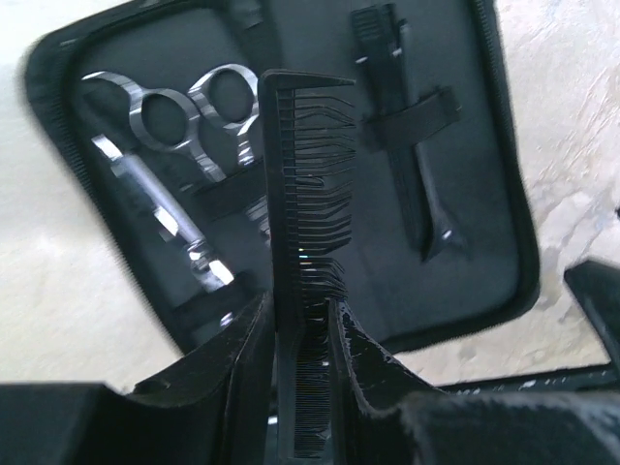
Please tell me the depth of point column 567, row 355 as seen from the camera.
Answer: 0.292m
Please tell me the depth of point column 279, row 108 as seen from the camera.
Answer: 0.120m
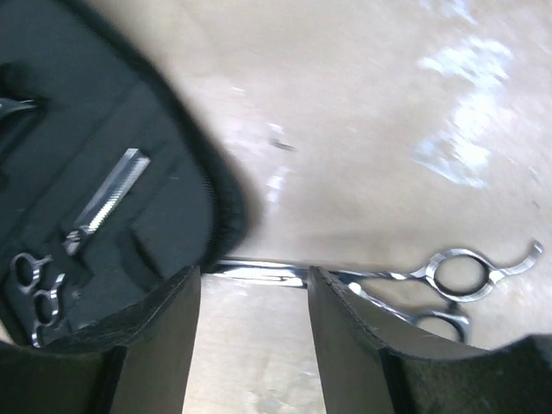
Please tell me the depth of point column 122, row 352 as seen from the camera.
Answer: 0.063m
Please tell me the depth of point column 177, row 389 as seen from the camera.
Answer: 0.105m
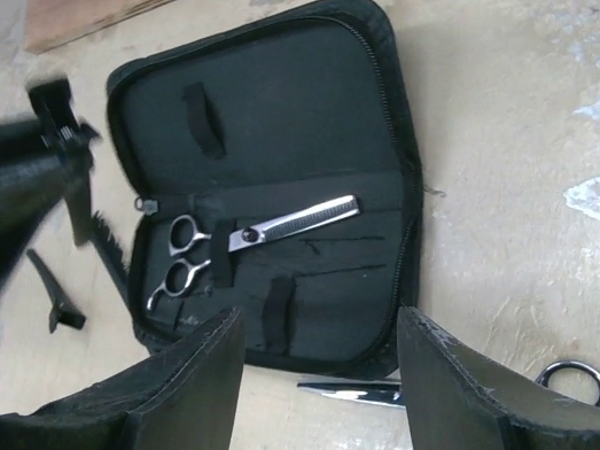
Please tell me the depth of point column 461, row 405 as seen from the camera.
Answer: 0.078m
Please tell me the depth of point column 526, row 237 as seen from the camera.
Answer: 0.216m
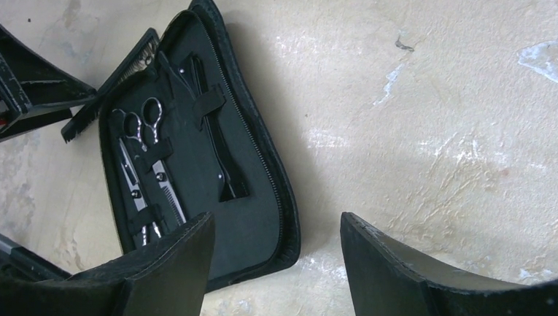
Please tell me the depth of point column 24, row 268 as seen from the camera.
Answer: 0.392m
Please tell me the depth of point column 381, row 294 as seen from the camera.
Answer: 0.090m
